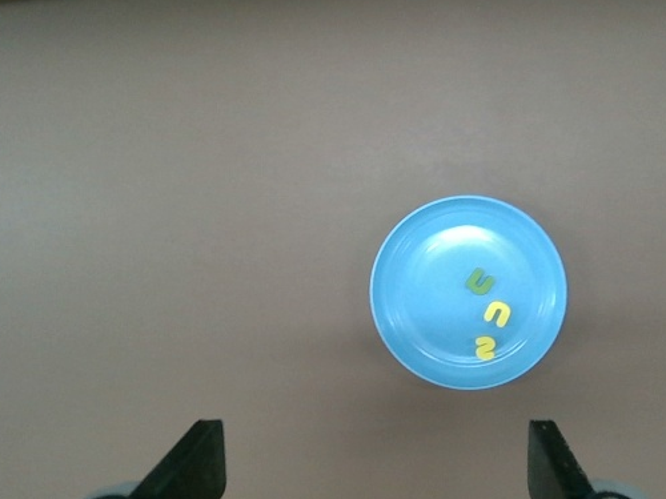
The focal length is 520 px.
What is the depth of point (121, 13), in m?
0.577
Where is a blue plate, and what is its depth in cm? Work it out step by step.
Location: (466, 276)
Edge pixels: (370, 292), (566, 292)
Size in the image = 566 - 370 = 196 px
Actual size: about 19.7 cm
Distance = focal length * actual size / size in the image = 520 * 19.7 / 196 = 52.3 cm
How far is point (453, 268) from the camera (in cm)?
54.3
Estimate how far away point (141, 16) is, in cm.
57.5
